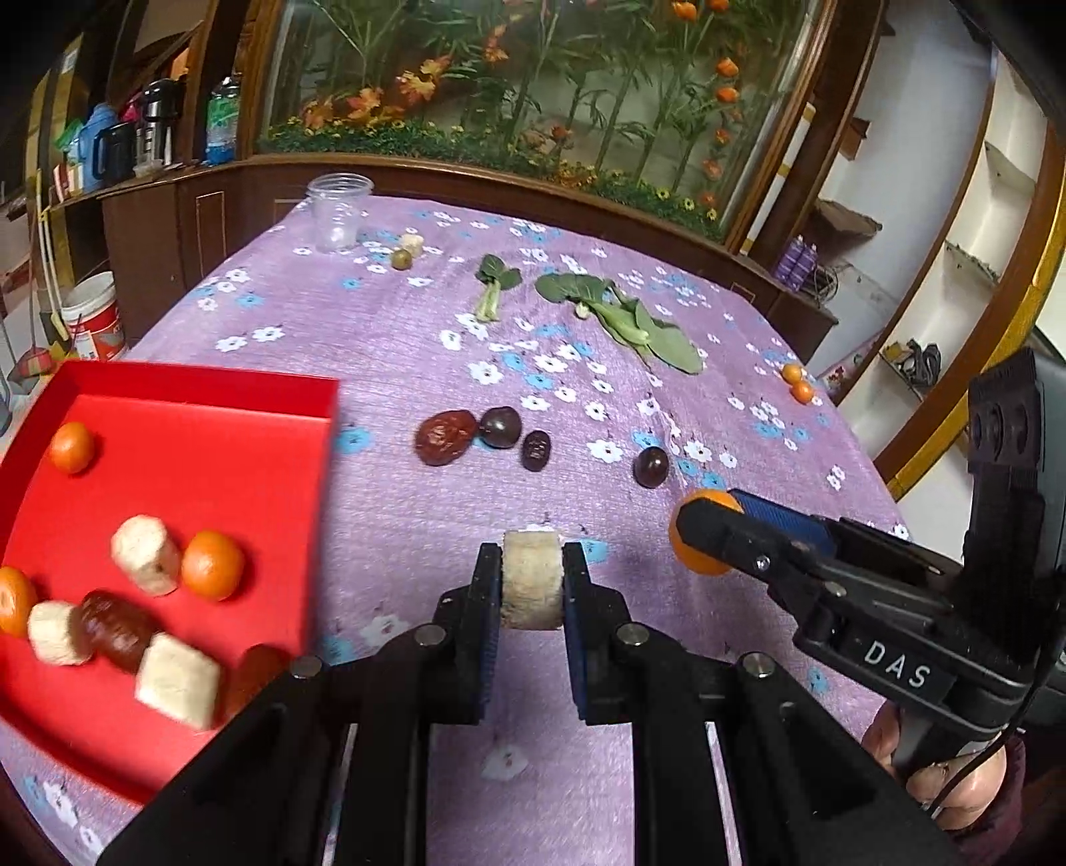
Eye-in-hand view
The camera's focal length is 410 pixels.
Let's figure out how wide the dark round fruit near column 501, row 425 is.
I'd put it at 2.7 centimeters.
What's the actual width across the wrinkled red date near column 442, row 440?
That'd be about 2.8 centimeters.
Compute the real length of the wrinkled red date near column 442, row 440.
Estimated 4.1 centimeters.
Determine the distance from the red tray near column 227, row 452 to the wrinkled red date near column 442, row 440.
Close to 13.6 centimeters.
